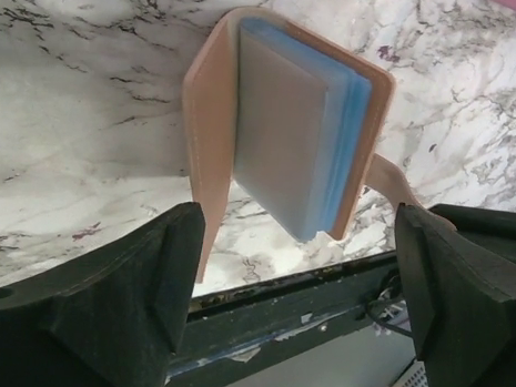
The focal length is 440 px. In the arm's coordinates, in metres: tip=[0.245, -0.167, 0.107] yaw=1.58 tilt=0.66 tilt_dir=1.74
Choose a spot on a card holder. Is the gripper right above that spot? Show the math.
Card holder: at (211, 87)
Spot straight below the gripper: (213, 122)
Gap right in the picture ≈ 0.001 m
Gap up in the picture ≈ 0.018 m
Picture right, in the arm's axes = (cos(yaw), sin(yaw)) = (cos(1.58), sin(1.58)) = (-0.009, 1.000)
Picture up, in the arm's axes = (-sin(yaw), cos(yaw)) = (-1.000, -0.009)
Move = gap right * picture right + gap up * picture up = 0.001 * (-0.009, 1.000) + 0.018 * (-1.000, -0.009) = (-0.018, 0.001) m
Target = tip + move = (0.245, -0.167) + (-0.018, 0.001) = (0.227, -0.166) m
Length of the move = sqrt((-0.018)^2 + 0.001^2) = 0.018 m
Lined up (within 0.02 m)? 0.018 < 0.02, so yes
